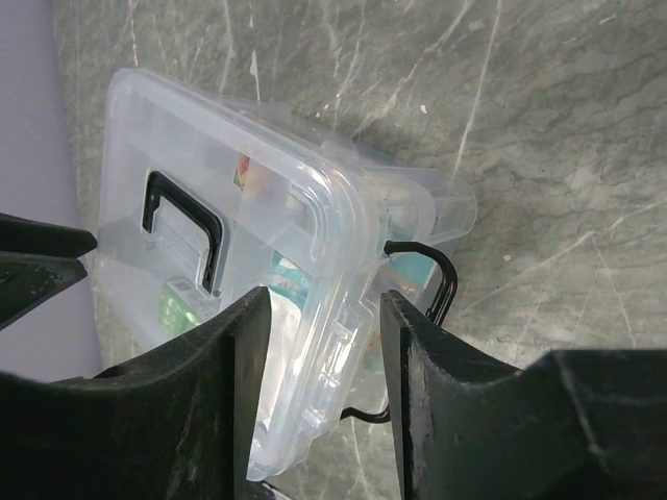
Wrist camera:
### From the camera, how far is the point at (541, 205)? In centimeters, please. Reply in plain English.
From where the picture was taken, the point at (541, 205) is about 23 cm away.

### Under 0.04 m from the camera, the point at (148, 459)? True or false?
False.

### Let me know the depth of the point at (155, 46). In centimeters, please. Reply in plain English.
Along the camera's viewing axis, the point at (155, 46) is 47 cm out.

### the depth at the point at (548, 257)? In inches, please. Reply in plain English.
The point at (548, 257) has a depth from the camera of 9 in.

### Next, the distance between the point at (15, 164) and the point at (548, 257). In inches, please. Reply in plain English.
The straight-line distance between the point at (15, 164) and the point at (548, 257) is 31 in.

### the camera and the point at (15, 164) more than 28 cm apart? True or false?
True.

